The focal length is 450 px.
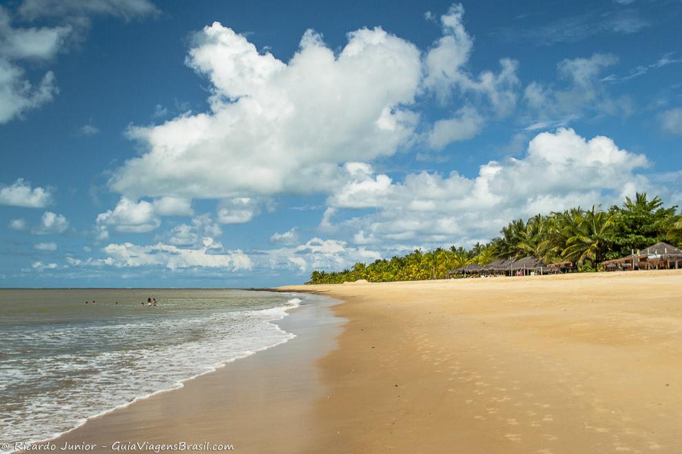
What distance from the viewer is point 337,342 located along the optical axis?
50.5 feet

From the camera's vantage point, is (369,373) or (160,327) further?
(160,327)

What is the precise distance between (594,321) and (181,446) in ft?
40.2

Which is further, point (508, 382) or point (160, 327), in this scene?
point (160, 327)

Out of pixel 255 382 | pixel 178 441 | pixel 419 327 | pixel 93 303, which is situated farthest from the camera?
pixel 93 303

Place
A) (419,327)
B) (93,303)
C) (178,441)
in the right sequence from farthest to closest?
1. (93,303)
2. (419,327)
3. (178,441)

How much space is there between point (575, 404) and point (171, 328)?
2133cm

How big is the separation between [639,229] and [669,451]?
210ft

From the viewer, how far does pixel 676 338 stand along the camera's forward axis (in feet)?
31.8

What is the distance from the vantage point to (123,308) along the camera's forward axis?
48.5 metres

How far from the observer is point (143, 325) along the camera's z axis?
25.7m

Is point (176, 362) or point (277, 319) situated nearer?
point (176, 362)

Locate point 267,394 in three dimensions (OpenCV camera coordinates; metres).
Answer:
(-1.41, 3.22, 8.57)

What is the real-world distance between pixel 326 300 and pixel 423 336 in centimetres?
4022

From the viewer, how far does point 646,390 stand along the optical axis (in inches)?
258

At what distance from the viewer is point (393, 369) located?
32.3 feet

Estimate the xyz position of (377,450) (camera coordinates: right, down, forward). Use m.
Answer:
(0.43, 2.67, 5.32)

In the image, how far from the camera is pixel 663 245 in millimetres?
50906

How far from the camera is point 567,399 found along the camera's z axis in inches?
257

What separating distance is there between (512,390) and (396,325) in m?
11.2

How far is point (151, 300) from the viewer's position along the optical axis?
55.3m

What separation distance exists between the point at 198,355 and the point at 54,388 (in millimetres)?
4475

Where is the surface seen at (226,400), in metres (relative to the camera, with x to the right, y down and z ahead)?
(-2.12, 3.22, 8.29)
